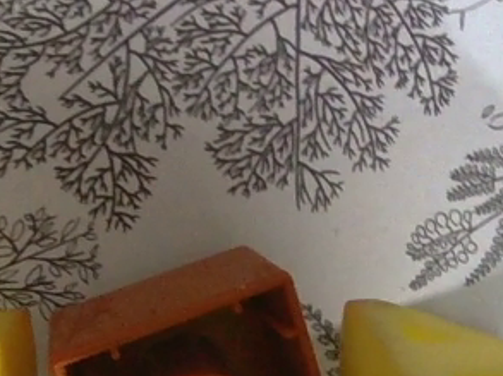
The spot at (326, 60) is 0 millimetres above the work surface.
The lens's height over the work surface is 104 millimetres.
